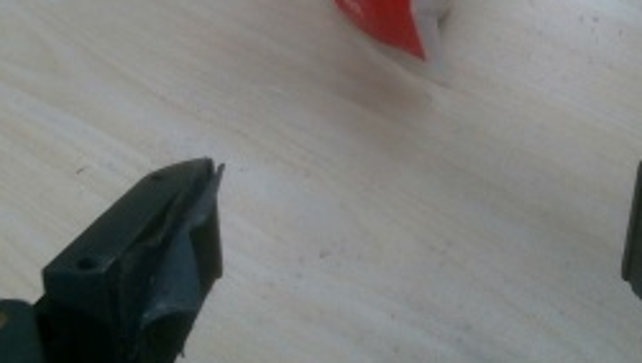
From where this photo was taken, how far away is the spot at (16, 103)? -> 19.6 centimeters
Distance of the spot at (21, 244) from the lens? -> 16.7 centimeters
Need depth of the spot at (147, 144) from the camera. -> 18.1 centimeters
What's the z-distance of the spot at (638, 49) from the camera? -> 18.3 centimeters
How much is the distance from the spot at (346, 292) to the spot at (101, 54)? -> 12.6 centimeters
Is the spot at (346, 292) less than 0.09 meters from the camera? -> Nope
